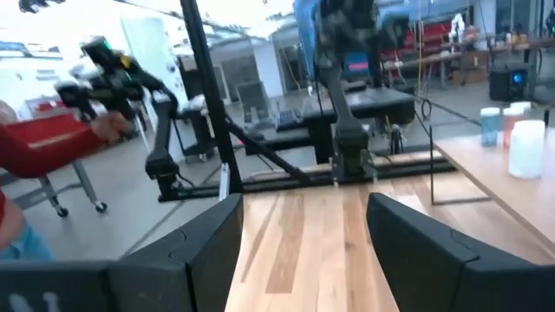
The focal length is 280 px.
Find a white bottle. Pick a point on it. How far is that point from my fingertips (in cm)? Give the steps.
Where the fingertips would meet: at (308, 206), depth ~ 10.9 cm
White bottle: at (529, 131), depth ~ 36.0 cm
Ahead = object depth - fingertip depth = 36.0 - 10.9 = 25.1 cm
Right of the fingertips ~ 31.1 cm
Down from the fingertips ~ -5.4 cm
Distance = sqrt(ahead**2 + right**2 + down**2) = sqrt(25.1**2 + 31.1**2 + (-5.4)**2) = 40.3 cm
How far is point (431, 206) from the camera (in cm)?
61.2
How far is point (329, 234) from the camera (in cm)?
58.9
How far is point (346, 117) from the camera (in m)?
0.79
